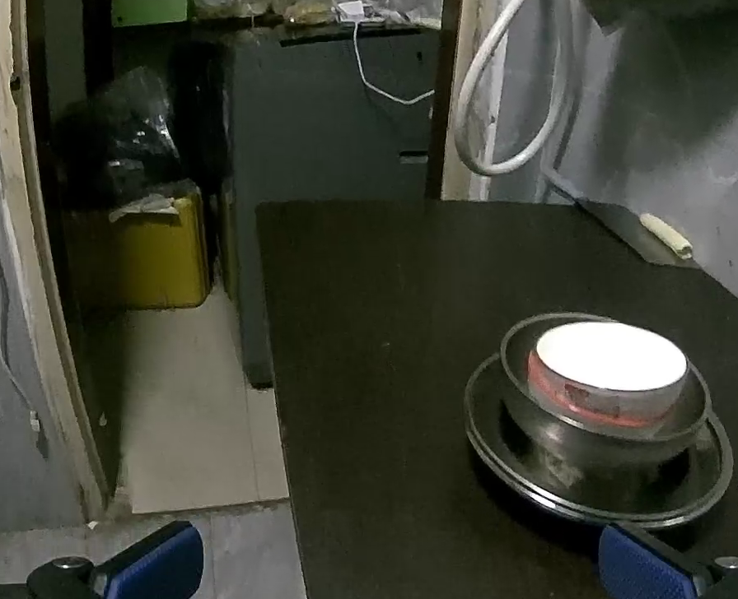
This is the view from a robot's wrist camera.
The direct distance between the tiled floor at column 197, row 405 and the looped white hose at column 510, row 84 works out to 1098 millimeters.
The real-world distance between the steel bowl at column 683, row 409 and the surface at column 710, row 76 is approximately 488 millimeters.
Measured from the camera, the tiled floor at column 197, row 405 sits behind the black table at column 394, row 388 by 1136 millimeters.
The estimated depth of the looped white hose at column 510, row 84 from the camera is 947 millimeters.
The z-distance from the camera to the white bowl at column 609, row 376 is 307 millimeters.
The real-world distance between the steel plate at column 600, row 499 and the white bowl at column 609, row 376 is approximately 66 millimeters.
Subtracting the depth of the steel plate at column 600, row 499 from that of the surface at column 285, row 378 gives 125 millimeters.
